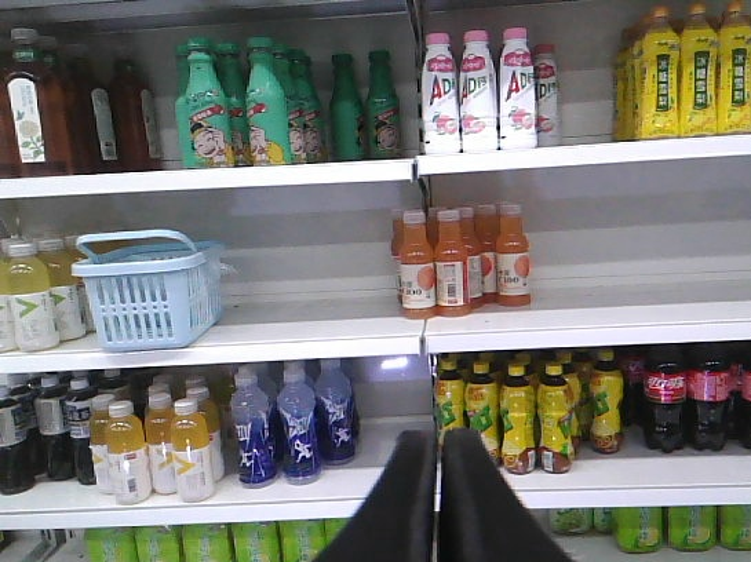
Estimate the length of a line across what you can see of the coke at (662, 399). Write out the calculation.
Actual span ≈ 7.3 cm
Edge pixels: (645, 399), (685, 399)
Apparent span = 685 - 645 = 40 px
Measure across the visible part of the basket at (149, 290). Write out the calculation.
Actual span ≈ 22.4 cm
Edge pixels: (87, 290), (218, 290)
Apparent span = 218 - 87 = 131 px
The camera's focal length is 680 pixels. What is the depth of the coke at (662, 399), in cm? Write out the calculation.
Depth = focal length × actual span / apparent span = 680 × 7.3 / 40 = 124.1 cm
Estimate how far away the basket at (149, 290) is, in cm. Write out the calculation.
Depth = focal length × actual span / apparent span = 680 × 22.4 / 131 = 116.3 cm
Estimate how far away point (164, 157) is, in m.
1.42
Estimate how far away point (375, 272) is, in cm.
148.2
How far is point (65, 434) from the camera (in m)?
1.35
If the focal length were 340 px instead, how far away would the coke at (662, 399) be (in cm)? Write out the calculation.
Depth = focal length × actual span / apparent span = 340 × 7.3 / 40 = 62.0 cm
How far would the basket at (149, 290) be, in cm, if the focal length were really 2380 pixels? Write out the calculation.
Depth = focal length × actual span / apparent span = 2380 × 22.4 / 131 = 407.0 cm
